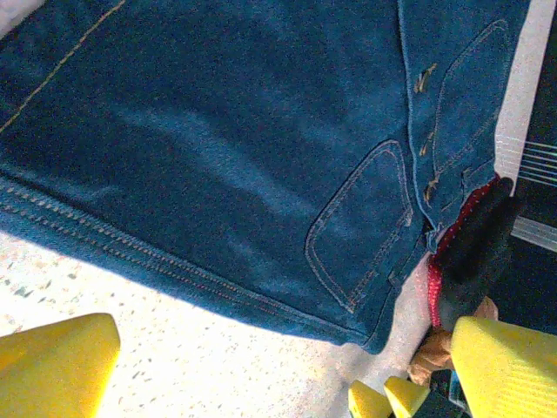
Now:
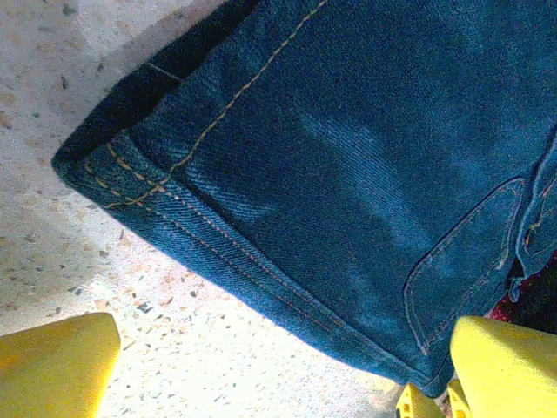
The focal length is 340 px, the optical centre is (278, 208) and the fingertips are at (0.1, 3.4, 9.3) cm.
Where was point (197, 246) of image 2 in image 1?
[41, 227]
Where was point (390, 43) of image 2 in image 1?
[193, 41]
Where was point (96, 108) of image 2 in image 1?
out of view
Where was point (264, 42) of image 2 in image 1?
[40, 56]
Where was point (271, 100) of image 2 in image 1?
[71, 100]
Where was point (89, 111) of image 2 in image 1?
out of view
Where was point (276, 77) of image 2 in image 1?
[69, 81]
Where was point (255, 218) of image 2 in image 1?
[96, 198]
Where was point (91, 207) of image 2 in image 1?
out of view
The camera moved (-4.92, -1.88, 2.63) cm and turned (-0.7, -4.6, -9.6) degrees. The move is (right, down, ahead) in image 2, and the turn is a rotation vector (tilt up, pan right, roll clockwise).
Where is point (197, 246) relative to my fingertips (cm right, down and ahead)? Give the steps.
Same point in image 1: (41, 227)
Lens distortion: small
Without the rotation = (41, 227) rotated by (0.7, 4.6, 9.6) degrees = (80, 186)
Shift in x = 80 − 197 = -117 px
Pixels from centre = 80 − 278 = -198 px
Depth = (focal length × move right − pixels from centre × move ahead) / shift = (340 × (-4.92) − (-198) × 2.63) / (-117) = (-1672.8 − (-520.74)) / (-117) = -1152.06 / (-117) = 9.8 cm
Right of the camera = (x − centre x) × depth / focal length = (197 − 278) × 9.8 / 340 = -2.3 cm
Down from the camera = (y − centre y) × depth / focal length = (246 − 208) × 9.8 / 340 = 1.1 cm
Offset = (right, down, depth) − fingertips = (-2.3, 1.1, 9.8) − (0.1, 3.4, 9.3) = (-2.4, -2.3, 0.5) cm
If I closed now, would that point be between the fingertips? no
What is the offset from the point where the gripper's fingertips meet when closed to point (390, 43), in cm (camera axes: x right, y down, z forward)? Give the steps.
Same point in image 1: (193, 41)
Lens distortion: small
Without the rotation = (193, 41) rotated by (0.7, 4.6, 9.6) degrees = (250, 29)
Shift in x = 250 − 390 = -140 px
Pixels from centre = 250 − 278 = -28 px
Depth = (focal length × move right − pixels from centre × move ahead) / shift = (340 × (-4.92) − (-28) × 2.63) / (-140) = (-1672.8 − (-73.64)) / (-140) = -1599.16 / (-140) = 11.4 cm
Right of the camera = (x − centre x) × depth / focal length = (390 − 278) × 11.4 / 340 = 3.8 cm
Down from the camera = (y − centre y) × depth / focal length = (43 − 208) × 11.4 / 340 = -5.5 cm
Offset = (right, down, depth) − fingertips = (3.8, -5.5, 11.4) − (0.1, 3.4, 9.3) = (3.7, -8.9, 2.1) cm
If I closed now, would that point be between the fingertips? no
